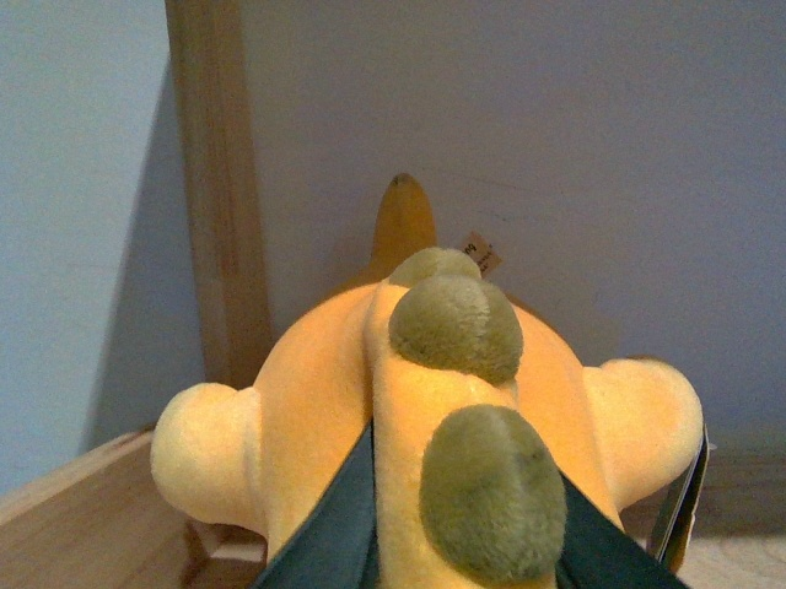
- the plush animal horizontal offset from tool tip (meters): right: 0.007
